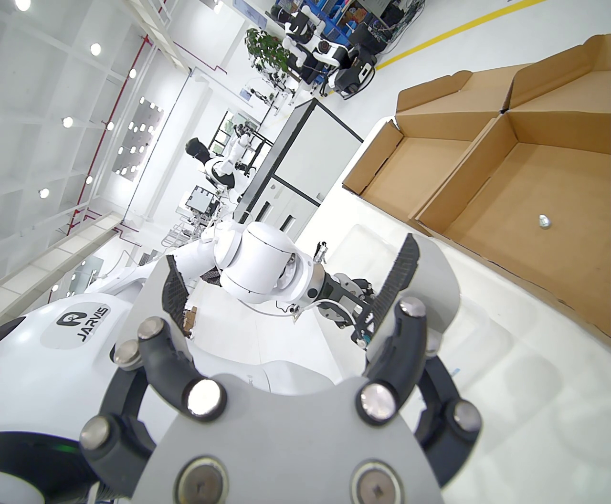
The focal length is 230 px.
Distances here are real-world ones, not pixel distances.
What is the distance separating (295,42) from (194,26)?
2.807 m

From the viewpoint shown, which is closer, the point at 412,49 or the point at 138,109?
the point at 412,49

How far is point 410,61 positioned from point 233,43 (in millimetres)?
3217

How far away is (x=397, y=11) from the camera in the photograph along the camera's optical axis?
2871 mm

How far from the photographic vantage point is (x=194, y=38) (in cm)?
392.3

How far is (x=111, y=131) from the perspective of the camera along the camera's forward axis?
4.374 meters

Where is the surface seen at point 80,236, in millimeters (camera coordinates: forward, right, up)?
(4669, -4396, 205)

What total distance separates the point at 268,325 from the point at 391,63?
3386mm

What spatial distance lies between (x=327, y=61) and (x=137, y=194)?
468.6cm

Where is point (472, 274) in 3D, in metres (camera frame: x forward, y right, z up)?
(0.331, 0.274, -0.042)

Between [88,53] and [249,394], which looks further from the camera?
[88,53]

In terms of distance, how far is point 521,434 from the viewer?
213 millimetres

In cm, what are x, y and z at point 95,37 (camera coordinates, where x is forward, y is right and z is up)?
(308.8, -292.3, 314.1)

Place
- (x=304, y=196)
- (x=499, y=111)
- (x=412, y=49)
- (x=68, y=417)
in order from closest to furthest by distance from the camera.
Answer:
(x=68, y=417), (x=499, y=111), (x=304, y=196), (x=412, y=49)

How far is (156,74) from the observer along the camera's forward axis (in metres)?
4.122

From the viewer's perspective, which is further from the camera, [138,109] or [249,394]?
[138,109]

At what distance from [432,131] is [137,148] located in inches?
225.67

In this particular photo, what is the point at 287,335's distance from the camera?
1.910 meters

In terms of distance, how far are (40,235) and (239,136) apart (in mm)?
4722

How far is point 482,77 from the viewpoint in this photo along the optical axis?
0.535 m

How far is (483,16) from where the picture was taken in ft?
5.087

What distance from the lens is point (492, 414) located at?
0.243m

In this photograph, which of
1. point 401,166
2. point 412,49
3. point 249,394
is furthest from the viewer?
point 412,49
